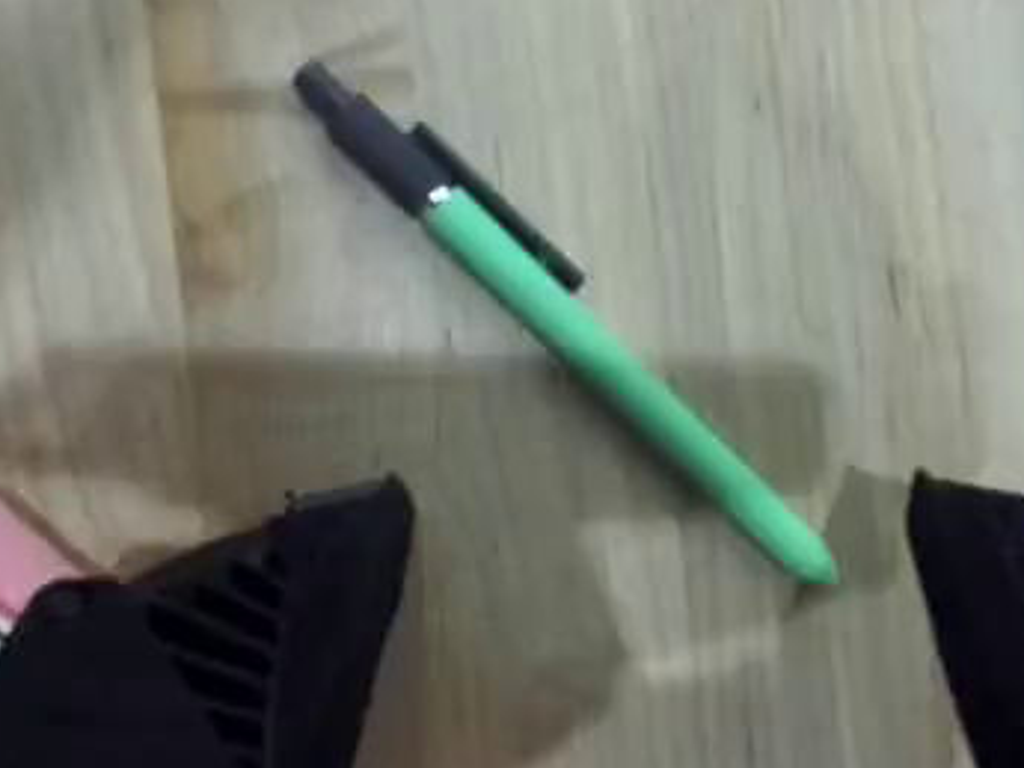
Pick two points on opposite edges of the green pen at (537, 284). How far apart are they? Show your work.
True size ≈ 14.3 cm
Edges: (307, 67), (836, 565)
Size in pixels = √((836 - 307)² + (565 - 67)²) = 727 px
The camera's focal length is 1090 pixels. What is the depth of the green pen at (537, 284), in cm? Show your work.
Distance from the camera = focal length × true size / size in pixels = 1090 × 14.3 / 727 = 21.4 cm
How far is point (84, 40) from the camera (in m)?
0.191
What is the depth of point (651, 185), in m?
0.223
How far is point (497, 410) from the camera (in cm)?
21.5
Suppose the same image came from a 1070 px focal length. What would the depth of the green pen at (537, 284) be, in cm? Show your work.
Distance from the camera = focal length × true size / size in pixels = 1070 × 14.3 / 727 = 21.0 cm
